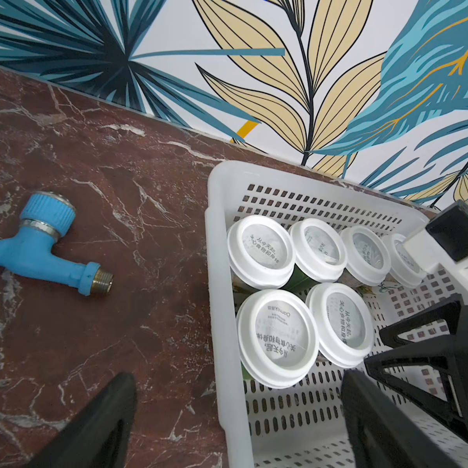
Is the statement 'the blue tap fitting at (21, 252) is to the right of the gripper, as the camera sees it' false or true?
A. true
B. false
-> B
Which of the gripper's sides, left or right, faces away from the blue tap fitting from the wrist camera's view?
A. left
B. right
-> B
